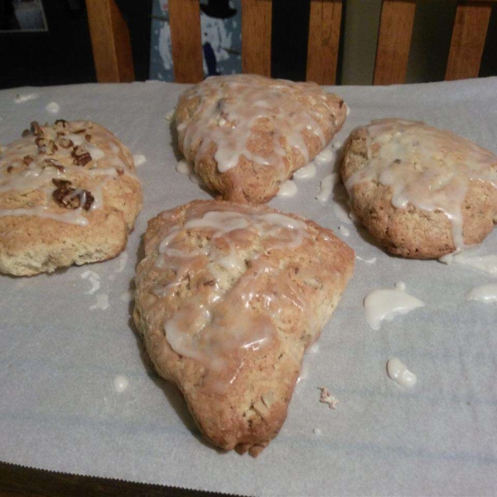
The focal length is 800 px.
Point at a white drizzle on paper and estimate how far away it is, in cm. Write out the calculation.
Pixel: (388, 305)
Opposite edges: (364, 313), (414, 296)
Span in pixels = √((414 - 364)² + (313 - 296)²) = 53 px
Real span ≈ 2.4 cm
Distance from the camera = focal length × real span / span in pixels = 800 × 2.4 / 53 = 36.2 cm
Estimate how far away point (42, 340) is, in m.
0.36
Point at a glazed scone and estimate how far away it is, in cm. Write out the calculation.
Pixel: (235, 310)
Opposite edges: (225, 449), (245, 205)
Span in pixels = √((245 - 225)² + (449 - 205)²) = 245 px
Real span ≈ 10.4 cm
Distance from the camera = focal length × real span / span in pixels = 800 × 10.4 / 245 = 34.0 cm
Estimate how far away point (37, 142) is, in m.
0.41
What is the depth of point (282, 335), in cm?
33.5
